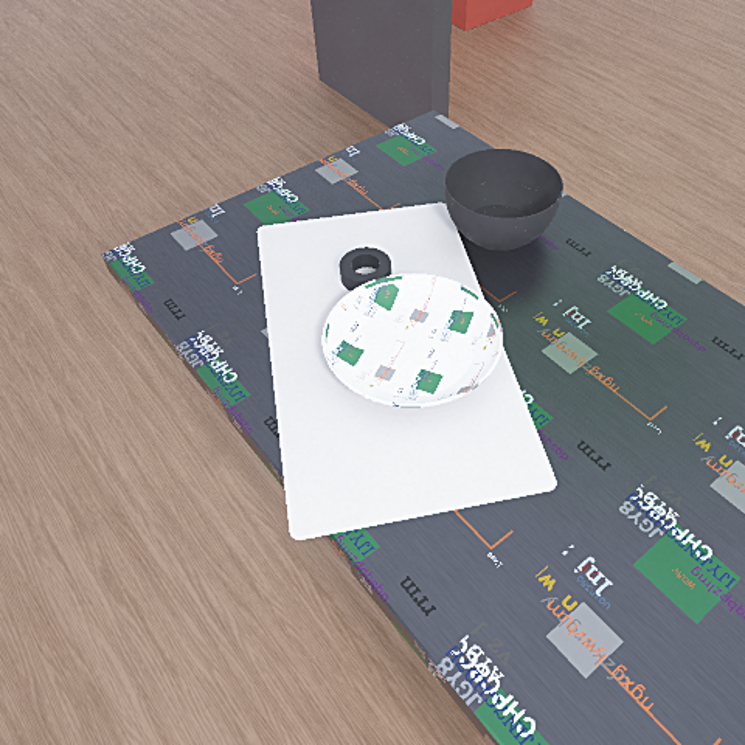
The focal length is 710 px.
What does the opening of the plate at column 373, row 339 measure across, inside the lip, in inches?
7 inches.

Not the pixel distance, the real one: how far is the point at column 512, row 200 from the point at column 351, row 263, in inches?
9 inches.

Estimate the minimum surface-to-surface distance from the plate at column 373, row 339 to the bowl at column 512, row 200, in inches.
3 inches.

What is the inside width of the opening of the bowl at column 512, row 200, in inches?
5 inches.

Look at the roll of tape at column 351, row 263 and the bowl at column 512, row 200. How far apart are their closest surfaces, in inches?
3 inches.

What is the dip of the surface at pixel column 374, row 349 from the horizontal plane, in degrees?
0 deg.

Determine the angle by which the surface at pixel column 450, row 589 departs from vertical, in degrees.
90 deg.

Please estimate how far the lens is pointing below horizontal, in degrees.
50 deg.

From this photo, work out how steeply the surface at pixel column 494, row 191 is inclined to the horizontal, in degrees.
56 deg.

